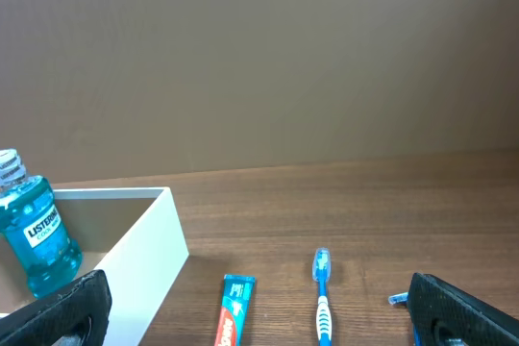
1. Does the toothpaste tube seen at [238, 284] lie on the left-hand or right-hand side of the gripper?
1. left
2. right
1
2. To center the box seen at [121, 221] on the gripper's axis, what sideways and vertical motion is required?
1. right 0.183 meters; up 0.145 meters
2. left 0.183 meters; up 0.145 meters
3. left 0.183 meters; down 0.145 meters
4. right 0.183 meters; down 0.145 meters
3
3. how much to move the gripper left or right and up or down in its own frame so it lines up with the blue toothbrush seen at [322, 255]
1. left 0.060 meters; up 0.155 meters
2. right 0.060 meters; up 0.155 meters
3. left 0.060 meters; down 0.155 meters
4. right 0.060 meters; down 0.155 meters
4
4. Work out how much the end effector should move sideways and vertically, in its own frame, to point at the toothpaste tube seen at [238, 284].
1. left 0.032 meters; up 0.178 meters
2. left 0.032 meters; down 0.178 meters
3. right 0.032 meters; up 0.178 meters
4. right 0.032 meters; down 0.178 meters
2
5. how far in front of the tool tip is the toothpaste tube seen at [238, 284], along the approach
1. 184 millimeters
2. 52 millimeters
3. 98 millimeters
1
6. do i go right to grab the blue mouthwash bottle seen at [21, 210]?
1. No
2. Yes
1
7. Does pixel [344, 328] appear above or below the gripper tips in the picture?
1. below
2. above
1
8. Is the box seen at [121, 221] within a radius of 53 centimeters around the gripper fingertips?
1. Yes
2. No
1
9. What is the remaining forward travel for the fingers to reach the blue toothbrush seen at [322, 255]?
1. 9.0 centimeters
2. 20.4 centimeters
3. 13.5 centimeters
2
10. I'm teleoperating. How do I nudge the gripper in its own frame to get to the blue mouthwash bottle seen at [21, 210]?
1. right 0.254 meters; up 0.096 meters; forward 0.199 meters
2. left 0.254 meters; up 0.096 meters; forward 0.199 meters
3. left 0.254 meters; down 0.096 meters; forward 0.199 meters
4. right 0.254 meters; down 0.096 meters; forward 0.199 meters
3
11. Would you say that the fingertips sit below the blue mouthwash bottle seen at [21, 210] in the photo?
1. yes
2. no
1
